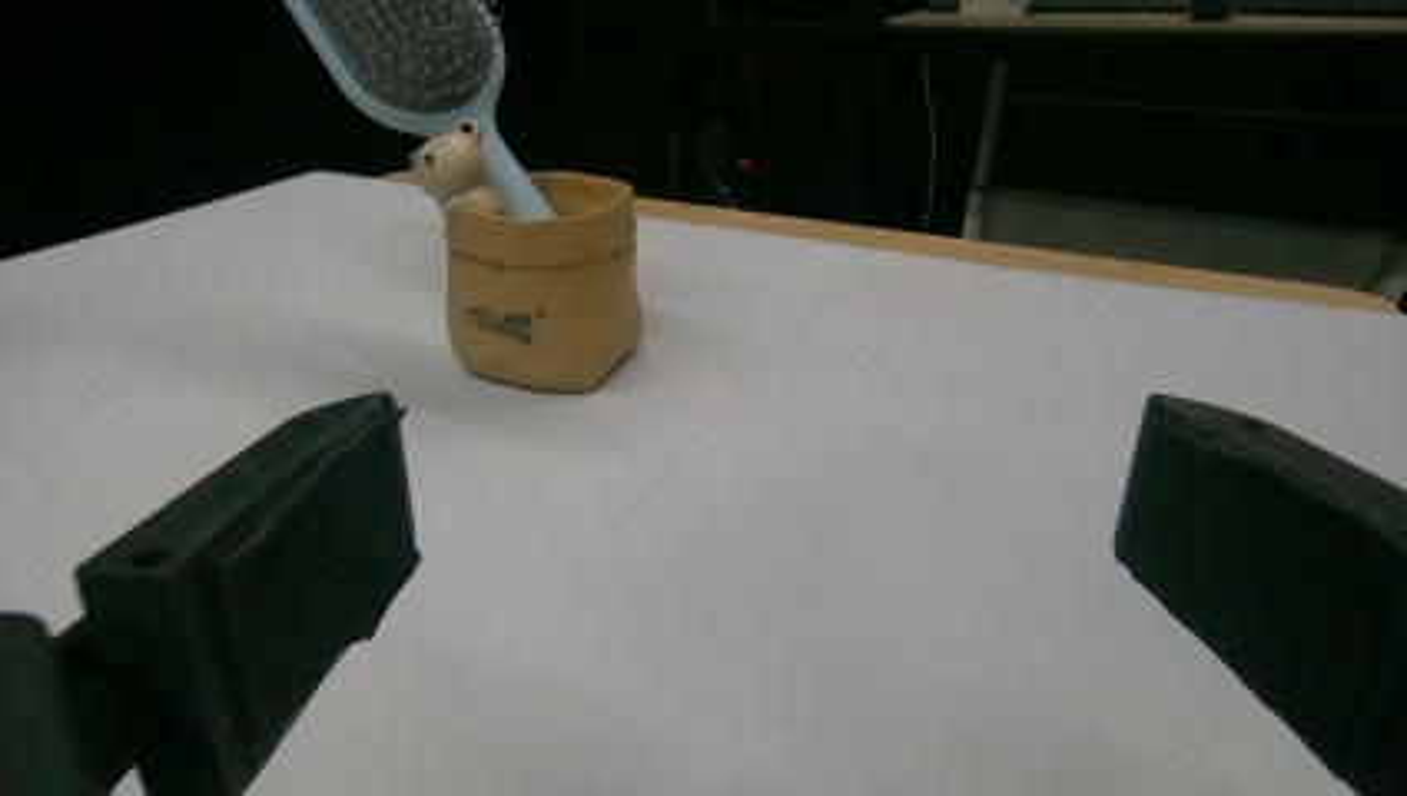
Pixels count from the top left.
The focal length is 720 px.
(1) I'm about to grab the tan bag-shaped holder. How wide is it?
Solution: 7.8 cm.
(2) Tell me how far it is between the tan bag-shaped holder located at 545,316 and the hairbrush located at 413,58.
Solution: 11.7 cm.
